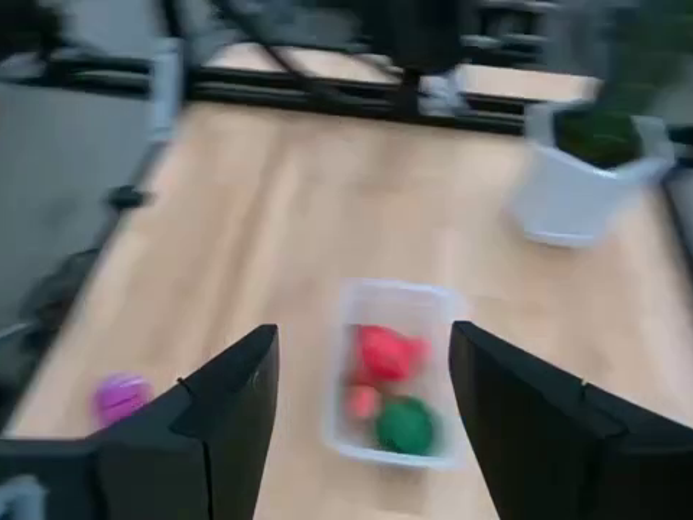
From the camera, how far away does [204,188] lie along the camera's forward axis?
654mm

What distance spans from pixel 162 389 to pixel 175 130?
42.6cm

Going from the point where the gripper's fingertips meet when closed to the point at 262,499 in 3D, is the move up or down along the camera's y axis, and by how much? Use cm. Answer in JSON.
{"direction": "down", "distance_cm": 20.2}

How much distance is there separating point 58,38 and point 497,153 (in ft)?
2.357

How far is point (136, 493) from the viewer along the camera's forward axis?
0.041 meters

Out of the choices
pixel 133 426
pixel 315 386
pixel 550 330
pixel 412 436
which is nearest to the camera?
pixel 133 426

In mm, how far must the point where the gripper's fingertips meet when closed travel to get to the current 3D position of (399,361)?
369

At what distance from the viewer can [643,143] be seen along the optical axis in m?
0.534

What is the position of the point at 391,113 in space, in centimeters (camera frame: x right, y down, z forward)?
(7.1, -23.3, 75.3)

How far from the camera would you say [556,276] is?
590mm

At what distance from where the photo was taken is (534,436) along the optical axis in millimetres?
73

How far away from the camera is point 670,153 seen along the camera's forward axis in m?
0.731

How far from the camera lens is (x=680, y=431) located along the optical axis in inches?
2.51

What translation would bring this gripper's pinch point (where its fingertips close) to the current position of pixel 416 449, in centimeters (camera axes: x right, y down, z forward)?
(5.6, 14.6, 30.1)

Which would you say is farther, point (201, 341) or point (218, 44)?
point (218, 44)

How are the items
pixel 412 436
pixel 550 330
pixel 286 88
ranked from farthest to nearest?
pixel 286 88, pixel 550 330, pixel 412 436

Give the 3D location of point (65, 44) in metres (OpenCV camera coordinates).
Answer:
(-0.465, -0.357, 0.744)

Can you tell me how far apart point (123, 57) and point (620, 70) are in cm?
77.3

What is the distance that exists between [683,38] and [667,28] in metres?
0.016

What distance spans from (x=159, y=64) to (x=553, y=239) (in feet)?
2.017

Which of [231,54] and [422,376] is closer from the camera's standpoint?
[422,376]

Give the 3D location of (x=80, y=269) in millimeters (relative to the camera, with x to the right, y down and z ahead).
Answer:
(-325, 11, 550)

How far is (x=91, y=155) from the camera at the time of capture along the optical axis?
1.858 m

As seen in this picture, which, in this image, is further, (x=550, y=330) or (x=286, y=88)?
(x=286, y=88)

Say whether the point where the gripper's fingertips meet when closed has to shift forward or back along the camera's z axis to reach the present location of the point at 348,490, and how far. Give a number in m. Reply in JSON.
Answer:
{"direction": "forward", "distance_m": 0.325}

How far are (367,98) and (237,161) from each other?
23.8cm

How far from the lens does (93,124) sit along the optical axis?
197.6cm
